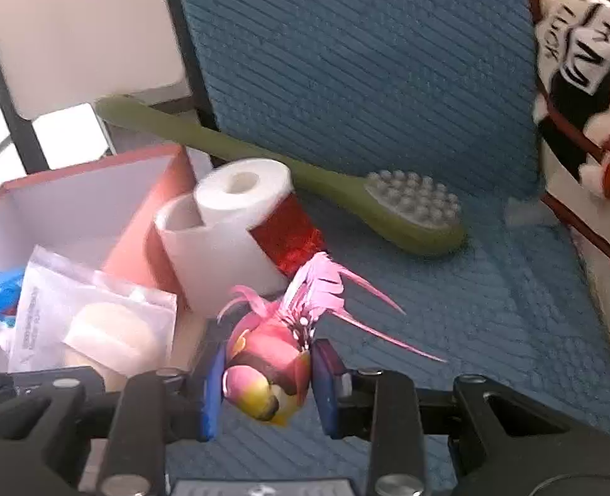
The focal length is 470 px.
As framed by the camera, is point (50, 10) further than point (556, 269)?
Yes

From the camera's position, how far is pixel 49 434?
6.4cm

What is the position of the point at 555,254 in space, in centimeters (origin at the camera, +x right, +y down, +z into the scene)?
(24.7, 0.7, 41.0)

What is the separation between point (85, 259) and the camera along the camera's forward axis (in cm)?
56.8

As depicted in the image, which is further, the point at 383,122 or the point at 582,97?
the point at 383,122

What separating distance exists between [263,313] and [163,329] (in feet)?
0.26

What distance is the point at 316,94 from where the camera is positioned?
0.47 metres

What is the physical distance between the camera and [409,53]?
0.43 m

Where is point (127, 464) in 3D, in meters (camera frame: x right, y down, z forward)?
(-0.026, 0.032, 0.060)

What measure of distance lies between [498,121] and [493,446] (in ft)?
1.49

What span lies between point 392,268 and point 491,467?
0.39m

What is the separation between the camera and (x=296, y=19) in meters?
0.42

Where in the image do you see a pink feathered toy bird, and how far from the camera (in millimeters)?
(270, 374), 130 millimeters

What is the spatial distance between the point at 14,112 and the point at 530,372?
0.70 m

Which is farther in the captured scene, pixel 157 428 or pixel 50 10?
pixel 50 10

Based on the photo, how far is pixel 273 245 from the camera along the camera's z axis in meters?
0.42

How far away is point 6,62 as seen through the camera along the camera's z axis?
51.1 cm

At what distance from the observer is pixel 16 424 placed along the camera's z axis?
0.07 metres

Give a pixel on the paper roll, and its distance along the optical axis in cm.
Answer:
(238, 204), 39.8 cm
